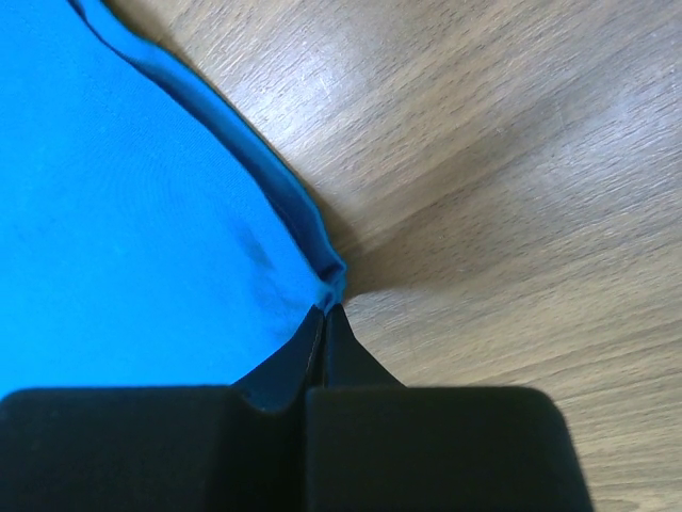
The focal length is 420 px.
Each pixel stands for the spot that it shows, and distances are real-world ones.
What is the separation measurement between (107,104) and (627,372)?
0.199 metres

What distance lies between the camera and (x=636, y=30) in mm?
97

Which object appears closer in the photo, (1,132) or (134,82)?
(134,82)

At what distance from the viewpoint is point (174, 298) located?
183 millimetres

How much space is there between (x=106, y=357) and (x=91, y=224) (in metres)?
0.086

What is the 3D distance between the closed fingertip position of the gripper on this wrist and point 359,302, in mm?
15

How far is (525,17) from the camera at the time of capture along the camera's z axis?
10.0 cm

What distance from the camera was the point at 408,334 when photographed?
0.529ft

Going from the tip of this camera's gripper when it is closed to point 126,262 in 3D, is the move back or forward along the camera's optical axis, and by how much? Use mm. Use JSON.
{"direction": "forward", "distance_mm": 29}

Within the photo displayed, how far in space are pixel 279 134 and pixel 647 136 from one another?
4.00 inches

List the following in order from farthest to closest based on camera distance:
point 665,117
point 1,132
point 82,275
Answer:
point 82,275 → point 1,132 → point 665,117

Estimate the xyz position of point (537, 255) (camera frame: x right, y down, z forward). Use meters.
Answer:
(0.061, -0.001, 0.131)

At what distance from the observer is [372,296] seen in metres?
0.156

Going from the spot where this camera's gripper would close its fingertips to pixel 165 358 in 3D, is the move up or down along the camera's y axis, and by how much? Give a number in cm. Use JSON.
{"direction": "down", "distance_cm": 3.0}

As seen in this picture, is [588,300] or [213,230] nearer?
[588,300]

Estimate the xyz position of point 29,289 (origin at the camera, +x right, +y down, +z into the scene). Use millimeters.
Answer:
(-155, 15, 205)

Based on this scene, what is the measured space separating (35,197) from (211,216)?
0.079 m

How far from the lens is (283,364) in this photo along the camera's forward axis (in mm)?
92

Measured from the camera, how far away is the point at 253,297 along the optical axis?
0.171m

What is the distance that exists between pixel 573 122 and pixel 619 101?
1.1 cm

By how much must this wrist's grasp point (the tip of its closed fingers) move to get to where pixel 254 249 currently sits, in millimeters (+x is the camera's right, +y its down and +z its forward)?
(-28, -23, 7)

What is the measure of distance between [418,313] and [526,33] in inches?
3.67

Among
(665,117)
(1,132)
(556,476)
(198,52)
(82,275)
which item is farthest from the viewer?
(82,275)

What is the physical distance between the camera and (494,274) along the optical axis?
5.46 inches

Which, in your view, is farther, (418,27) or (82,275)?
(82,275)

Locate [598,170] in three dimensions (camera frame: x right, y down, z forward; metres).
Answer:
(0.070, -0.024, 0.114)

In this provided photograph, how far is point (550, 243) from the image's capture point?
0.128 meters
